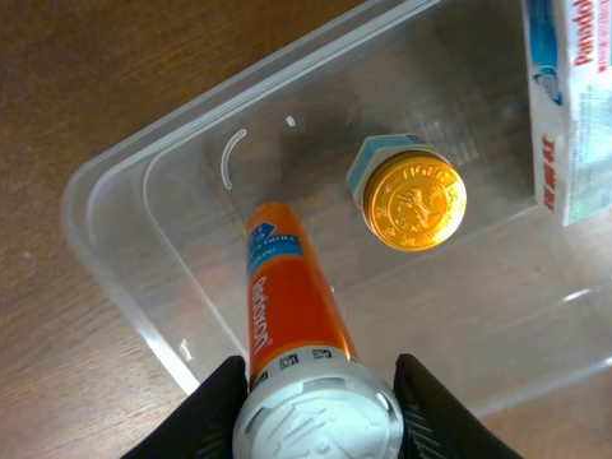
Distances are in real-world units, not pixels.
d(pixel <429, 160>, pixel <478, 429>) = 11 cm
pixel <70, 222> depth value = 23 cm
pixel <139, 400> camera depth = 27 cm
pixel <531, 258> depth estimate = 23 cm
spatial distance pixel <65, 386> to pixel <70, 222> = 11 cm
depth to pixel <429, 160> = 15 cm
